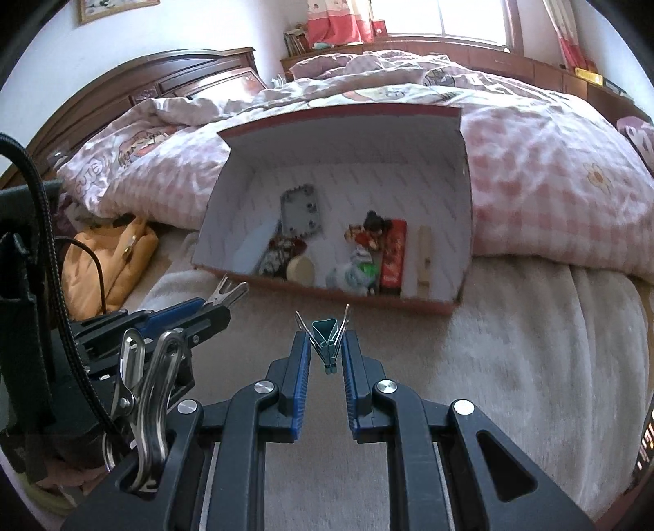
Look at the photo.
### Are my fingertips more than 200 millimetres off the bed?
no

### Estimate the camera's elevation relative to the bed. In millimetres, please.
around 191 millimetres

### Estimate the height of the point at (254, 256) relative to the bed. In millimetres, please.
around 22 millimetres

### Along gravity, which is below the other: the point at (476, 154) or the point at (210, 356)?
the point at (210, 356)

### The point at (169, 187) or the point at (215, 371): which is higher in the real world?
the point at (169, 187)

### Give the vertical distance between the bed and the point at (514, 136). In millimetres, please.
around 103 millimetres

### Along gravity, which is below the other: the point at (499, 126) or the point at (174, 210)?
the point at (174, 210)

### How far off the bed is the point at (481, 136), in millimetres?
around 96 millimetres

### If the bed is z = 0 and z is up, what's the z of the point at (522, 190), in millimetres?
around 68 millimetres

